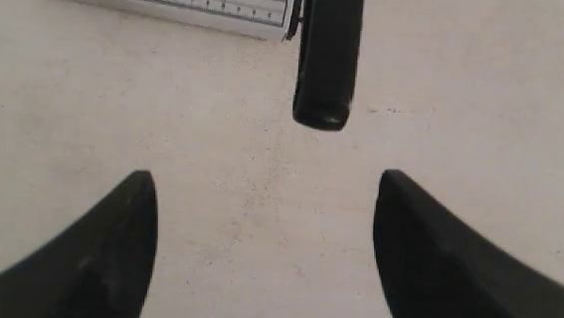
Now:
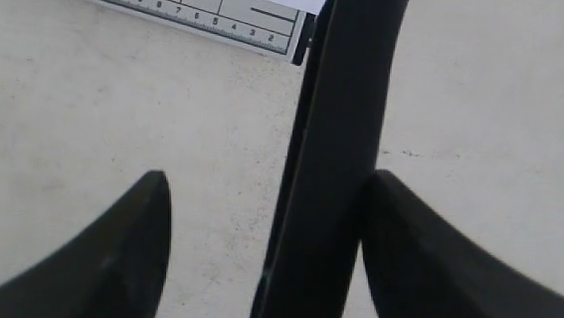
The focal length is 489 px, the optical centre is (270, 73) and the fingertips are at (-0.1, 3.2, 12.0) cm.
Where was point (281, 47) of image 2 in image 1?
[277, 21]
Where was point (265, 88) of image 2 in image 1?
[266, 68]
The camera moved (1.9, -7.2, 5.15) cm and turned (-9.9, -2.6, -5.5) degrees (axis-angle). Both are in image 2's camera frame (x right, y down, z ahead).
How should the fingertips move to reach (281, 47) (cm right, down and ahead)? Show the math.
In image 1: (277, 21)
Lens distortion: small
Without the rotation = (277, 21) rotated by (9.9, 2.6, 5.5) degrees = (309, -65)
Disparity in y = -65 - 47 = -112 px
Pixels from centre = -65 - 73 = -138 px
Depth = (focal length * move down - pixels from centre * move ahead) / disparity = (489 * (-7.2) - (-138) * 5.15) / (-112) = (-3520.8 - (-710.7)) / (-112) = -2810.1 / (-112) = 25.1 cm
Right of the camera = (x - centre x) * depth / focal length = (281 - 270) * 25.1 / 489 = 0.6 cm
Down from the camera = (y - centre y) * depth / focal length = (47 - 73) * 25.1 / 489 = -1.3 cm
Offset = (right, down, depth) - fingertips = (0.6, -1.3, 25.1) - (-0.1, 3.2, 12.0) = (0.7, -4.5, 13.1) cm
Is that point where the fingertips would close? no
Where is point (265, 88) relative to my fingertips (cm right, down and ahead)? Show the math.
In image 1: (266, 68)
Lens distortion: small
Without the rotation = (266, 68) rotated by (9.9, 2.6, 5.5) degrees = (293, -17)
Disparity in y = -17 - 88 = -105 px
Pixels from centre = -17 - 73 = -90 px
Depth = (focal length * move down - pixels from centre * move ahead) / disparity = (489 * (-7.2) - (-90) * 5.15) / (-105) = (-3520.8 - (-463.5)) / (-105) = -3057.3 / (-105) = 29.1 cm
Right of the camera = (x - centre x) * depth / focal length = (265 - 270) * 29.1 / 489 = -0.3 cm
Down from the camera = (y - centre y) * depth / focal length = (88 - 73) * 29.1 / 489 = 0.9 cm
Offset = (right, down, depth) - fingertips = (-0.3, 0.9, 29.1) - (-0.1, 3.2, 12.0) = (-0.2, -2.3, 17.1) cm
Is that point where the fingertips would close? no
